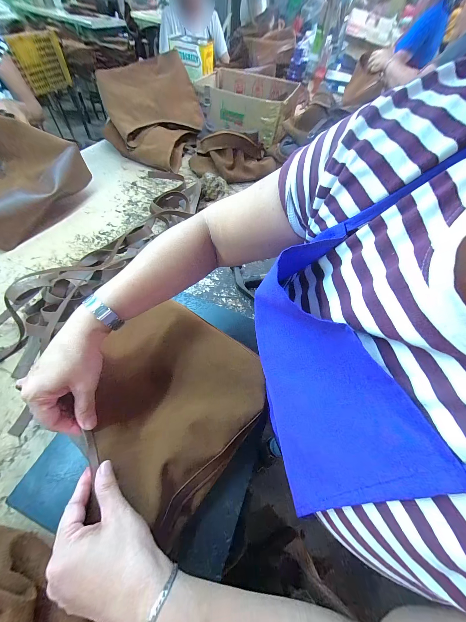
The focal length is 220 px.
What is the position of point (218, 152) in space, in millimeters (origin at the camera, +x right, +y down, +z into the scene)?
(-50, -565, 768)

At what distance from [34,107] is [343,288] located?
1.363m

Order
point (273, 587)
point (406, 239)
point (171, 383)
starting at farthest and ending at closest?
point (273, 587) > point (171, 383) > point (406, 239)

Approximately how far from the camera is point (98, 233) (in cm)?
60.4

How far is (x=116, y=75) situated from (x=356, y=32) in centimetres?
187.5

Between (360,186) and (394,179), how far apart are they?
2.0cm

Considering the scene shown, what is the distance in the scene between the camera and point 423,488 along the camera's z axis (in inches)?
4.87

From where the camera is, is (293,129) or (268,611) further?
(293,129)

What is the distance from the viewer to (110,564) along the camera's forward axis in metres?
0.175

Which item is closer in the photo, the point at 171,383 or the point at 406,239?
the point at 406,239

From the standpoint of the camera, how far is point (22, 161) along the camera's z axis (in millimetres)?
632

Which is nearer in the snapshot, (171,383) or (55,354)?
(55,354)

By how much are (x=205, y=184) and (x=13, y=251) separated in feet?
1.796

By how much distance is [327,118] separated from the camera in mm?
645

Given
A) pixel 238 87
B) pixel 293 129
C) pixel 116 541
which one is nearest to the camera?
pixel 116 541

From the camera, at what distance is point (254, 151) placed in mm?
815

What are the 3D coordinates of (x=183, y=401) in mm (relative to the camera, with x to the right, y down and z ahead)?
(-74, 133, 320)

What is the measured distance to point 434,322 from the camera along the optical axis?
120 millimetres

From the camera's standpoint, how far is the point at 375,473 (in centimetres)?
14.4

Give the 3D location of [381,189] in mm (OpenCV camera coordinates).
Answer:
(106, -86, 154)

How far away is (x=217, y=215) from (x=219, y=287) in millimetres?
264

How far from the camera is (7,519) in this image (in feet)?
0.982

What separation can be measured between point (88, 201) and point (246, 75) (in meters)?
1.104
